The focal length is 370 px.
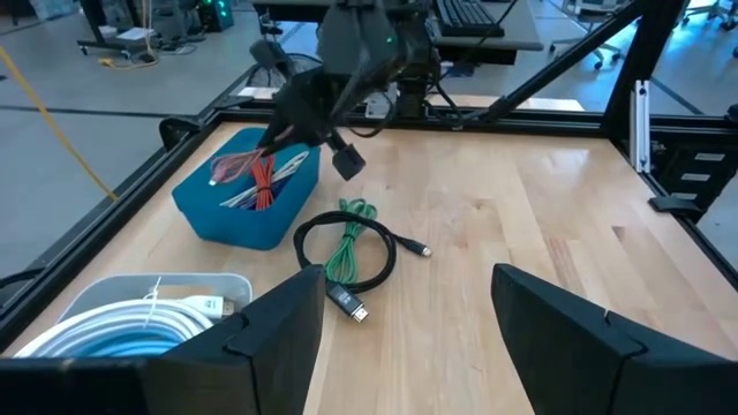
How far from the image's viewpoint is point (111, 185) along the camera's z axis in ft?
6.72

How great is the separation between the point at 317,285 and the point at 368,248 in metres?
0.35

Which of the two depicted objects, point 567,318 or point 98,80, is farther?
point 98,80

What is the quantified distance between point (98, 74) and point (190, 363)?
434.8 centimetres

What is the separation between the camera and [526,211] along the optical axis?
0.50m

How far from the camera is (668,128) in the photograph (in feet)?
2.14

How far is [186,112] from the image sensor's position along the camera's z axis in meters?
2.76

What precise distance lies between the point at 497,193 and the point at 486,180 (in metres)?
0.03

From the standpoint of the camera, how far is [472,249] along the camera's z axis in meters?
0.44

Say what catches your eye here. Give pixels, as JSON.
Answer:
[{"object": "white coiled cable", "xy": [127, 324]}]

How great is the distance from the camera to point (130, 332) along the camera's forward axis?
0.28m

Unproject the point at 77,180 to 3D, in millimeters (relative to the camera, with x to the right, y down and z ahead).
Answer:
(-1663, -176, 2089)

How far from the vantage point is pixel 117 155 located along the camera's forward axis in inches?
90.52

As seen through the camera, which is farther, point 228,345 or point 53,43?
point 53,43

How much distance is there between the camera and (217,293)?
0.33 m

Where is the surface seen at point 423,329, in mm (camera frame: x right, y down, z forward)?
(50, 113, 358)

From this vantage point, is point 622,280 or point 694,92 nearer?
point 622,280

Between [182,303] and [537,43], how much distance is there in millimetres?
952
